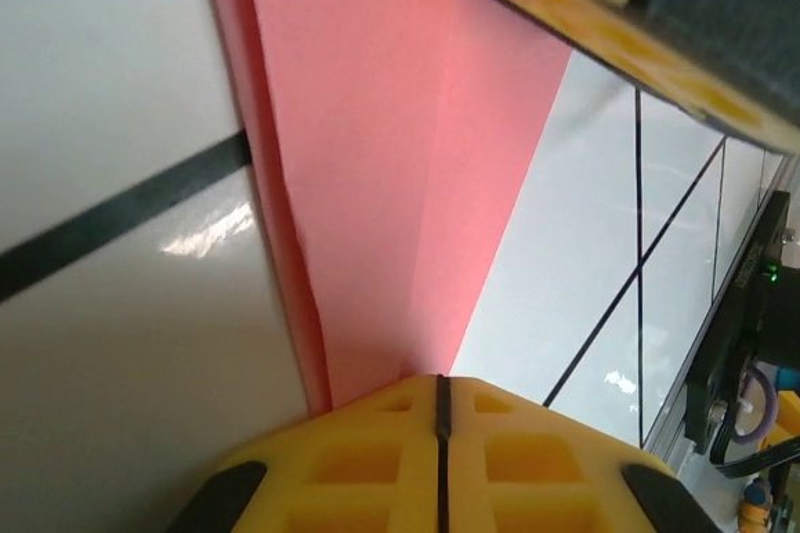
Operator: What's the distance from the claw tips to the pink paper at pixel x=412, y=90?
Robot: 53 millimeters
